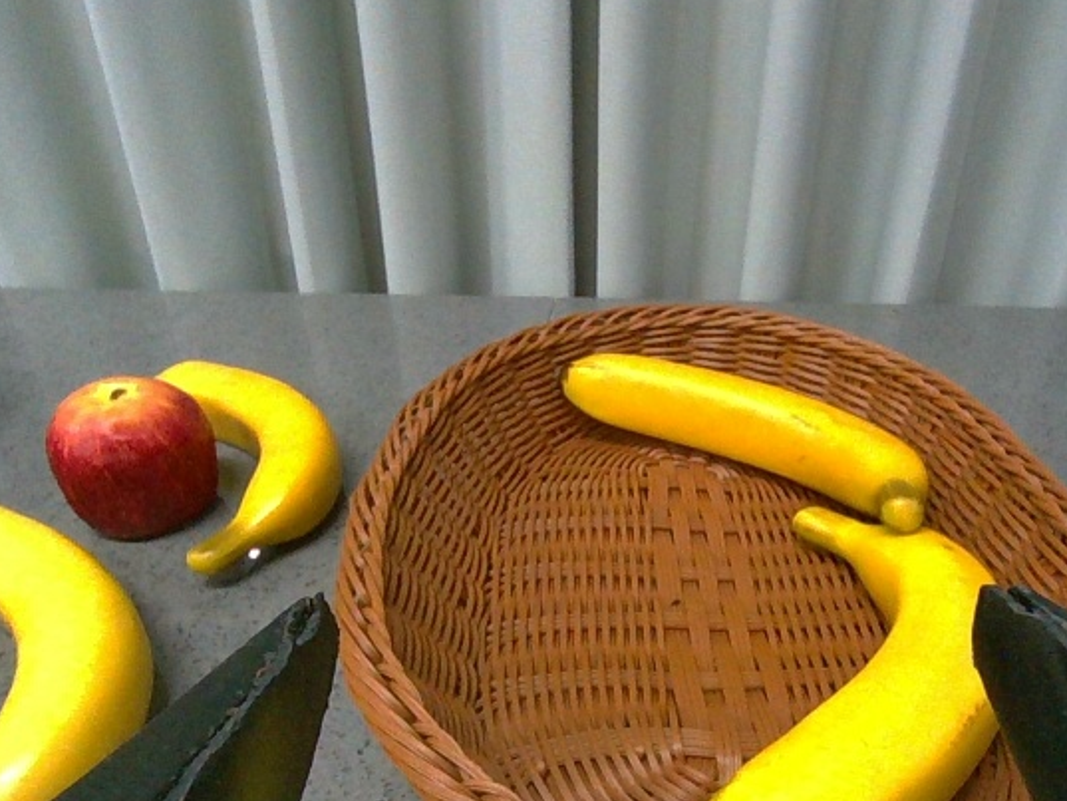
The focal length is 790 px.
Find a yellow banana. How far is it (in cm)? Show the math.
Location: (771, 428)
Endpoints: (576, 361), (927, 490)
Size in pixels = √((927 − 576)² + (490 − 361)²) = 374 px
Physical size ≈ 17.5 cm
Distance from the camera = focal length × physical size / size in pixels = 790 × 17.5 / 374 = 37.0 cm
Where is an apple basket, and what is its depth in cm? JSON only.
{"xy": [587, 611], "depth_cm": 30.7}
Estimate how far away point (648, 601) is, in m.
0.311
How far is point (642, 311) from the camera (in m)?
0.425
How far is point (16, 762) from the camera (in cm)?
21.4
